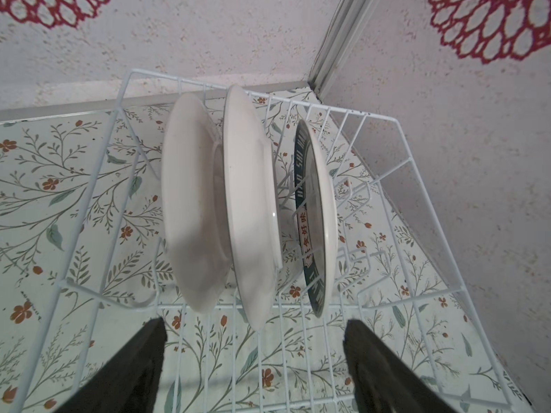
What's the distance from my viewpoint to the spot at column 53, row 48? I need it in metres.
0.277 metres.
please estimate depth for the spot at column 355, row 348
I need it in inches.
3.5 inches.
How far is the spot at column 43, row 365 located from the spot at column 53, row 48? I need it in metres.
0.348 metres.
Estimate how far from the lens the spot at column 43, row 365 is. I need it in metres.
0.192 metres.
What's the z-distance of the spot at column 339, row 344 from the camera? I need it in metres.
0.284 metres.
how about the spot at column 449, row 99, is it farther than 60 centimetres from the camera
No.
